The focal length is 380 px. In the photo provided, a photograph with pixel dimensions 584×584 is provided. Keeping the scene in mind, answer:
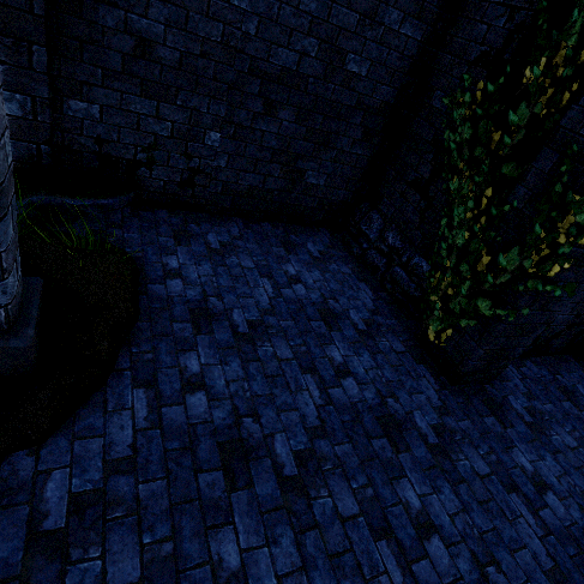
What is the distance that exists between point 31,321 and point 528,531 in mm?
4153

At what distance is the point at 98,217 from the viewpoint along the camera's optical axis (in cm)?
467

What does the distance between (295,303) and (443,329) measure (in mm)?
1742

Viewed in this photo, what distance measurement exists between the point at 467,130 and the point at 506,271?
5.88 feet

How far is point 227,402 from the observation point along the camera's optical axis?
321 centimetres

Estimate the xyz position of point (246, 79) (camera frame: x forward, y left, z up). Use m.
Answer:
(4.59, 0.53, 2.51)

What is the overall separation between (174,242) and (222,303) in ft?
3.85

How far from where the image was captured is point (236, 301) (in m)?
4.25

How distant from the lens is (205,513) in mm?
2499

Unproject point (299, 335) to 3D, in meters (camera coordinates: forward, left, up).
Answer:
(4.14, -0.08, -0.47)

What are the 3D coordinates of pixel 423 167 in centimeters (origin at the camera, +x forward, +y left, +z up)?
(511, -178, 168)

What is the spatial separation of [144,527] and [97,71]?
14.0 ft

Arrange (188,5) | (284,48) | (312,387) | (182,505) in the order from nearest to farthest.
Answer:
(182,505)
(312,387)
(188,5)
(284,48)

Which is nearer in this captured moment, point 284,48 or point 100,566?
point 100,566

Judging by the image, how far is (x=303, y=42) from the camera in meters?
4.52

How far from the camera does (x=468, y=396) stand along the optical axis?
421 centimetres

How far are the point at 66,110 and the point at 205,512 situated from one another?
4.22 m

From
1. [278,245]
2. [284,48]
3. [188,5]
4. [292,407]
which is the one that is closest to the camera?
[292,407]

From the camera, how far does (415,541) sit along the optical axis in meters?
2.76

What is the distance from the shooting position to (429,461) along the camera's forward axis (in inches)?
132

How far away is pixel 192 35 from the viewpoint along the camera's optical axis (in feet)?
13.6

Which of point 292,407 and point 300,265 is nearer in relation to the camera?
point 292,407
